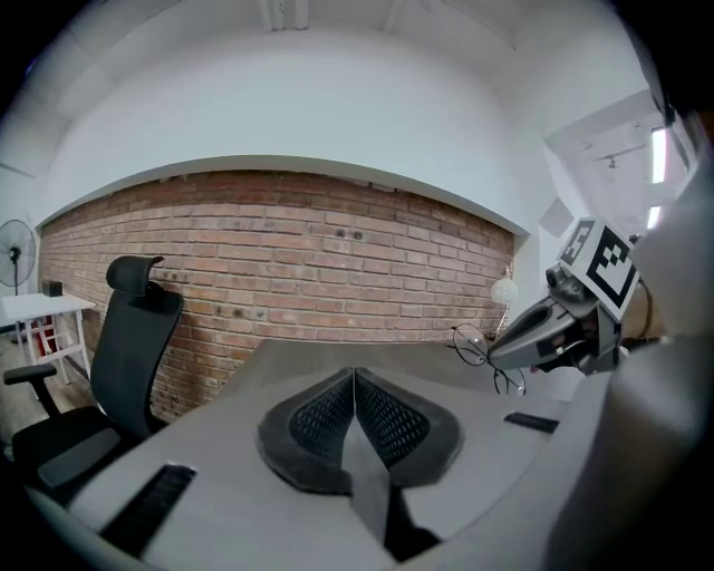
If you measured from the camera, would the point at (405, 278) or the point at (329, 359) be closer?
point at (329, 359)
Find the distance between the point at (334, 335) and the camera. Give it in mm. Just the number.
665
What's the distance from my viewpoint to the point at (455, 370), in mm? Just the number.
468
